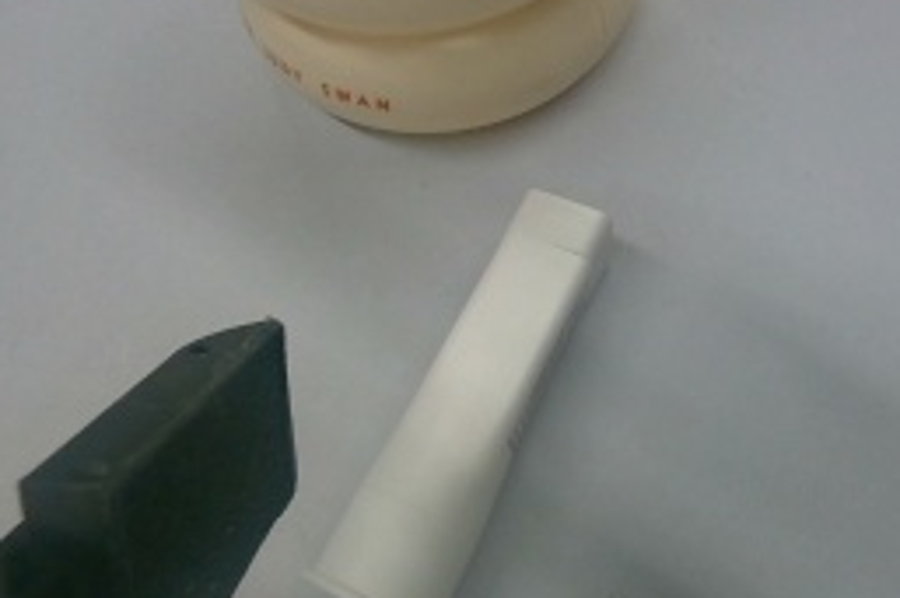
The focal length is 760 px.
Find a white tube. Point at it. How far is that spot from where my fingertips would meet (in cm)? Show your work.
Where the fingertips would meet: pixel (594, 354), depth ≈ 11.2 cm
White tube: pixel (474, 431), depth ≈ 13.6 cm
Forward = object depth − fingertip depth = 13.6 − 11.2 = 2.4 cm
Right of the fingertips ≈ -1.9 cm
Down from the fingertips ≈ 1.5 cm
Distance = √(forward² + right² + down²) = √(2.4² + (-1.9)² + 1.5²) = 3.4 cm
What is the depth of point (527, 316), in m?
0.146
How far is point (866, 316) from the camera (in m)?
0.162
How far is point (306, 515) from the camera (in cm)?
15.2
